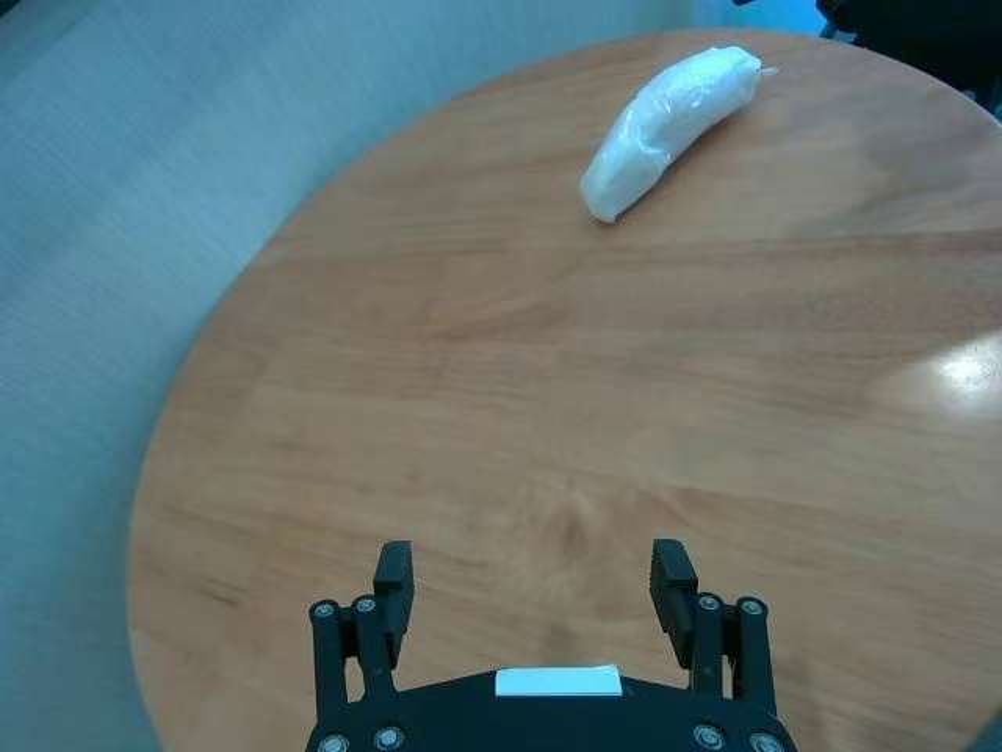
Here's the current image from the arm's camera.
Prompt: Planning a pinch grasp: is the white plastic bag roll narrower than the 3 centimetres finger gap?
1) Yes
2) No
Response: 2

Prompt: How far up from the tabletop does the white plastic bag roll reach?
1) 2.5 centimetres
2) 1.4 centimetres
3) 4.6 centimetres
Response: 3

